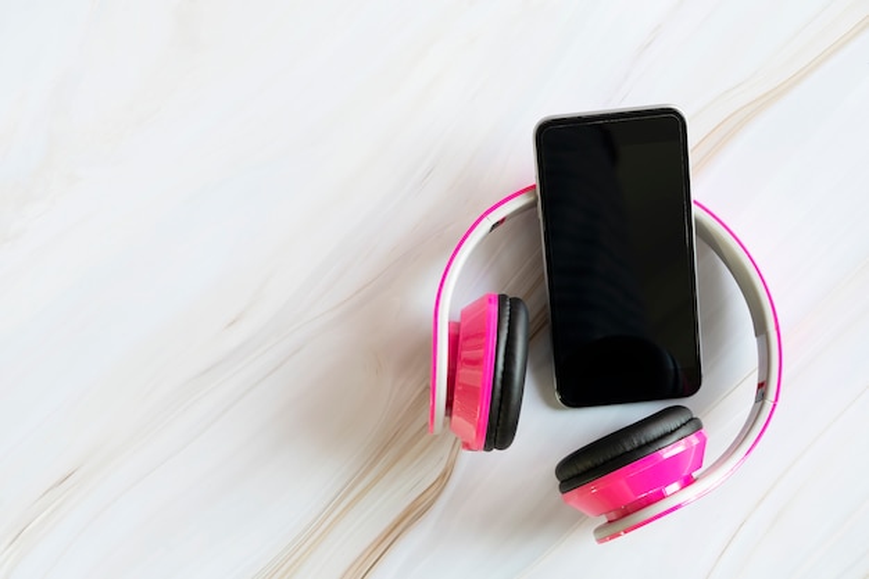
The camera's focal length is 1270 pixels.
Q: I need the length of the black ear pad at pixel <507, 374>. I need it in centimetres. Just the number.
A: 7.2
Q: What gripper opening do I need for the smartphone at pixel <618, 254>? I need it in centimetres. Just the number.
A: 7.6
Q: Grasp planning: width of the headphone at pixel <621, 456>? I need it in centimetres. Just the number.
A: 16.5
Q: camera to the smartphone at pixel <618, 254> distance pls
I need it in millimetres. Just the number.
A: 654
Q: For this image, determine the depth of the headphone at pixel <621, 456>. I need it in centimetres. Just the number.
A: 61.8
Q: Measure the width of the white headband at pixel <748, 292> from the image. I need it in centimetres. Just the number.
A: 17.4
